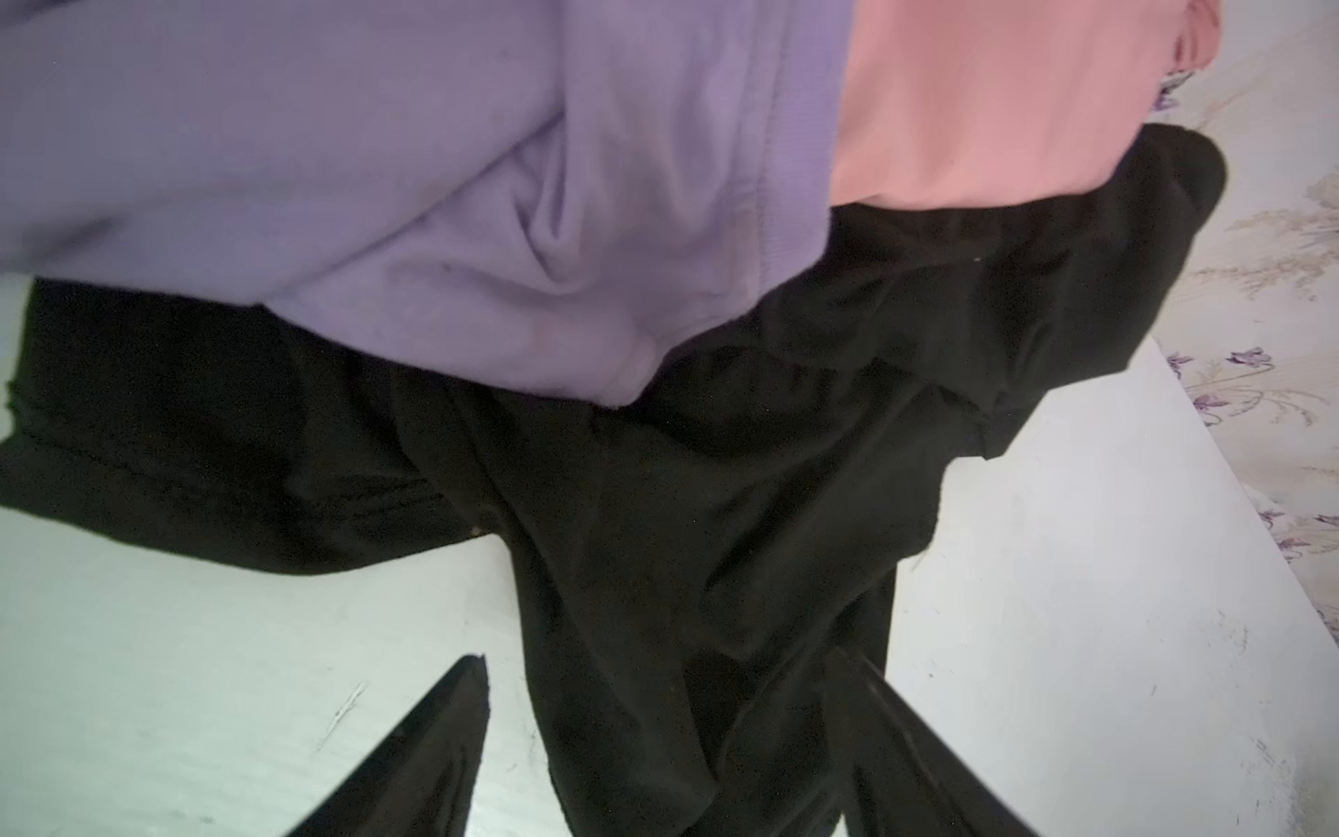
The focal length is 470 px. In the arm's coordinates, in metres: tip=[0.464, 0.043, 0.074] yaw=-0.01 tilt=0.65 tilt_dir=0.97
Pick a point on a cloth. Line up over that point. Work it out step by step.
Cloth: pixel (653, 543)
Where the gripper would land: (610, 628)
Offset right in the picture ≈ 0.020 m
Offset up in the picture ≈ 0.016 m
Picture right, in the arm's axes = (cos(yaw), sin(yaw)) = (cos(-0.01), sin(-0.01)) = (1.000, -0.010)
Picture up, in the arm's axes = (-sin(yaw), cos(yaw)) = (0.010, 1.000)
Move = offset right × picture right + offset up × picture up = 0.020 × (1.000, -0.010) + 0.016 × (0.010, 1.000) = (0.020, 0.016) m
New position = tip + move = (0.464, 0.043) + (0.020, 0.016) = (0.484, 0.059) m
Distance to move = √(0.020² + 0.016²) = 0.026 m
Lined up to begin with (within 0.02 m)? 0.026 ≥ 0.02, so no
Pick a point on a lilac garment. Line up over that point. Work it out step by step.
Lilac garment: pixel (434, 182)
Where the gripper would land: (610, 628)
Offset right in the picture ≈ -0.043 m
Offset up in the picture ≈ 0.091 m
Picture right, in the arm's axes = (cos(yaw), sin(yaw)) = (cos(-0.01), sin(-0.01)) = (1.000, -0.010)
Picture up, in the arm's axes = (-sin(yaw), cos(yaw)) = (0.010, 1.000)
Move = offset right × picture right + offset up × picture up = -0.043 × (1.000, -0.010) + 0.091 × (0.010, 1.000) = (-0.042, 0.091) m
New position = tip + move = (0.464, 0.043) + (-0.042, 0.091) = (0.422, 0.134) m
Distance to move = √((-0.042)² + 0.091²) = 0.100 m
Lined up to begin with (within 0.02 m)? 0.100 ≥ 0.02, so no
